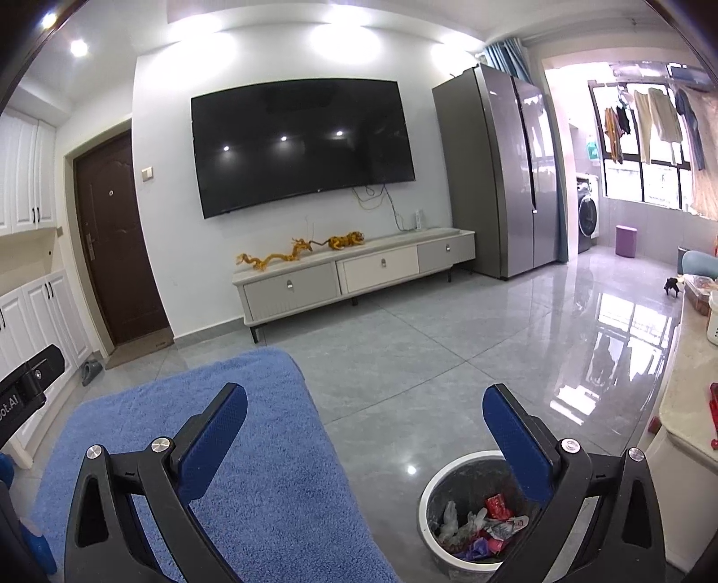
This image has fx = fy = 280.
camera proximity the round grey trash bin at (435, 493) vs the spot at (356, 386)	The round grey trash bin at (435, 493)
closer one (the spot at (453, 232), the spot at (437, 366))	The spot at (437, 366)
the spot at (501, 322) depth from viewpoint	139 centimetres
